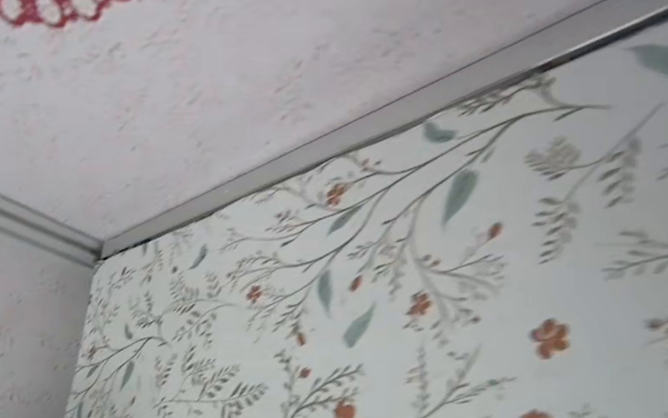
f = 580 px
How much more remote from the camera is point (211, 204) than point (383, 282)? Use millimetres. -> 167
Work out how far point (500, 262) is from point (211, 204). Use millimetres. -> 289
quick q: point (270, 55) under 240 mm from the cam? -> no
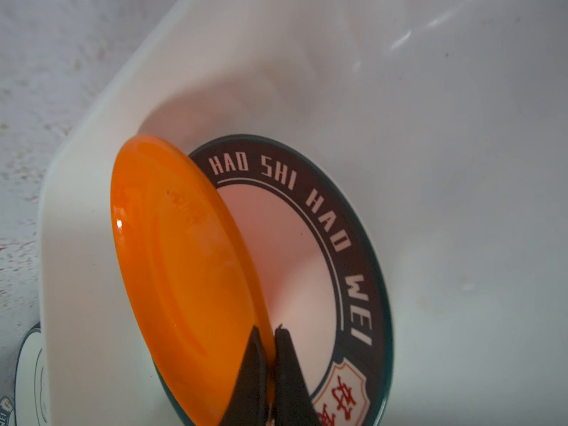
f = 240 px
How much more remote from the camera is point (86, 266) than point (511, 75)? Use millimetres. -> 83
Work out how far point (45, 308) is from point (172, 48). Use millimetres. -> 182
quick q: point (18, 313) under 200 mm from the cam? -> no
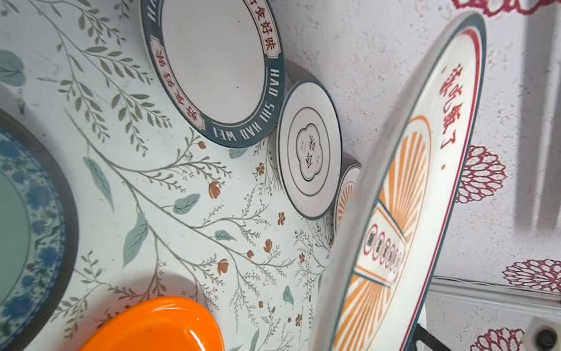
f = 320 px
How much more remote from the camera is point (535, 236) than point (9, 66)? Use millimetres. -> 365
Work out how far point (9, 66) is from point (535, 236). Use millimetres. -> 767
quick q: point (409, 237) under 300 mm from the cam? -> yes
